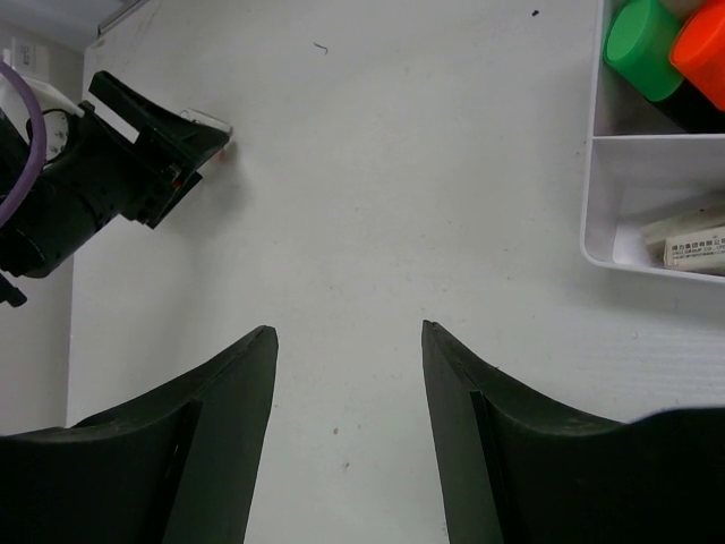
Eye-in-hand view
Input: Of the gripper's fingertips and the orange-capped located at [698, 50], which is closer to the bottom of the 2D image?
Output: the gripper's fingertips
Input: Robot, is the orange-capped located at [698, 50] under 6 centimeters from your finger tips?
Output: nope
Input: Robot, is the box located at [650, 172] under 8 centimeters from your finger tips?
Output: nope
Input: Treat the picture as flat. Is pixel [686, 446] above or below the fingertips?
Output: below
